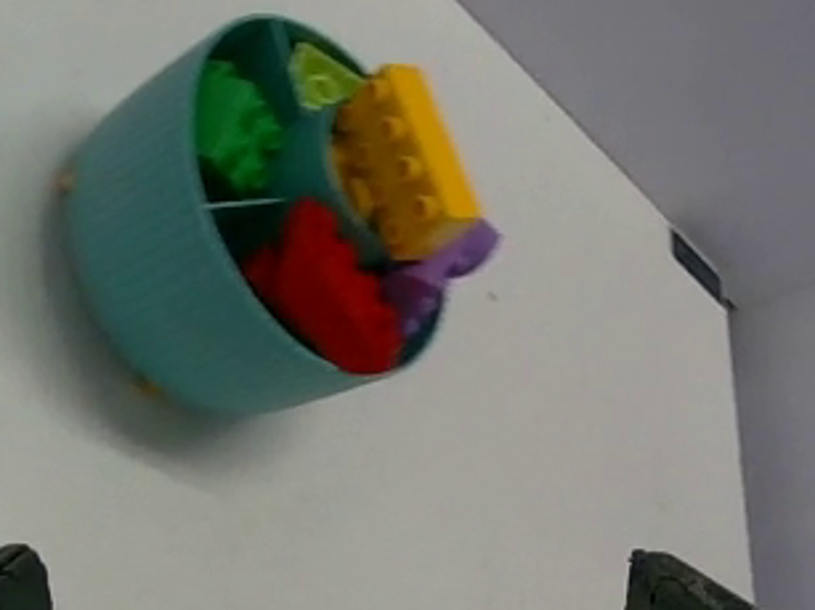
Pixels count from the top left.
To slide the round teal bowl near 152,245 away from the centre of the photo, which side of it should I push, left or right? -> Right.
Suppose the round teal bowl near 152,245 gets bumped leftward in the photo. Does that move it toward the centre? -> No.
